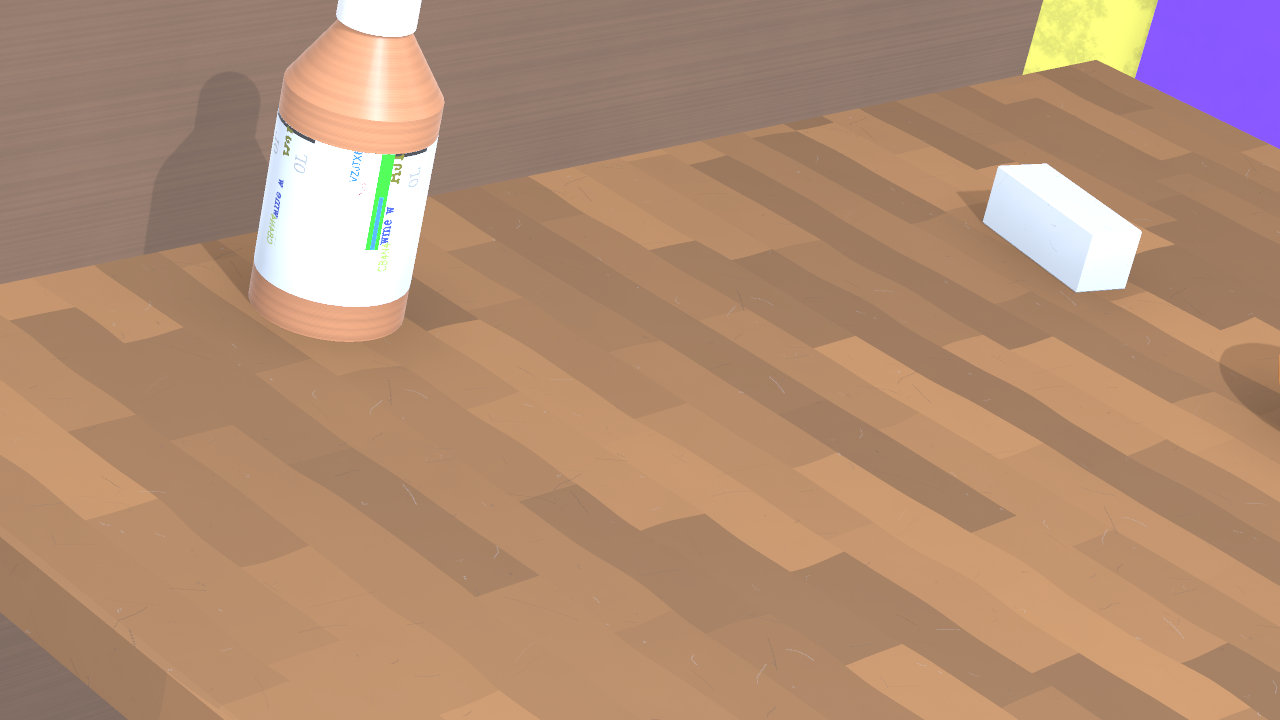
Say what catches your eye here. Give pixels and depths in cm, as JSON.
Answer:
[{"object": "box", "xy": [1062, 227], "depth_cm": 132.3}]

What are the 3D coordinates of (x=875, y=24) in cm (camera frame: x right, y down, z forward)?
(12.1, -17.2, 153.9)

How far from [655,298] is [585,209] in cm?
8.3

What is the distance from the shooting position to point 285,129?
110.8cm

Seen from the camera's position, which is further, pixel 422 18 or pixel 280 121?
pixel 422 18

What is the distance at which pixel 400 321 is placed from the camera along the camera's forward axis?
3.779 ft

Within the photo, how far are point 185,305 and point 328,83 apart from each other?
0.106m

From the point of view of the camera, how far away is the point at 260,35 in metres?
1.227

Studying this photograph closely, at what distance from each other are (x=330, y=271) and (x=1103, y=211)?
1.272 ft

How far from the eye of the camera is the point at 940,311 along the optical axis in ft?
4.171

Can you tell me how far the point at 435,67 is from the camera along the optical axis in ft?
4.306

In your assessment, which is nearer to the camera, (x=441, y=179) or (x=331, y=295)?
(x=331, y=295)

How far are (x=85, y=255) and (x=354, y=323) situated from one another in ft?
0.478

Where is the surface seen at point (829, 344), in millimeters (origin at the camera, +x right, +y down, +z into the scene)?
(77, -6, 1219)

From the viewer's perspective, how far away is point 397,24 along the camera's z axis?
1093 mm

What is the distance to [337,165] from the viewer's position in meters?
1.099

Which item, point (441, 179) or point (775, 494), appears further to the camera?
point (441, 179)

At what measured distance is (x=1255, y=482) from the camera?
3.889 ft
